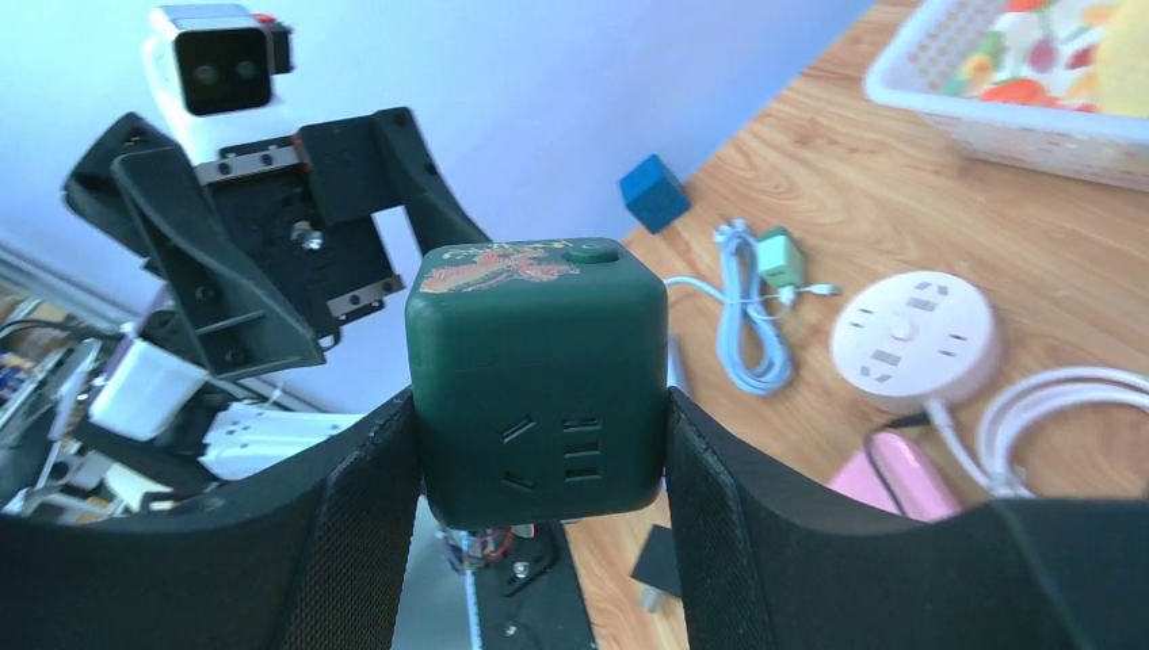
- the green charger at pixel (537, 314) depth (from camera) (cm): 12
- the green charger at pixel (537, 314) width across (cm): 5
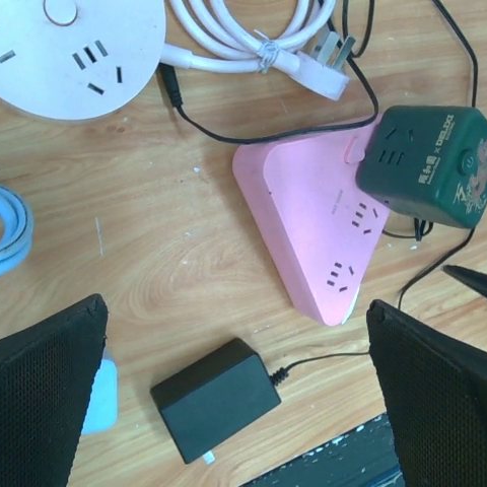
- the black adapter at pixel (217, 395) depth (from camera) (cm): 27
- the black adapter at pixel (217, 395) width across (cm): 7
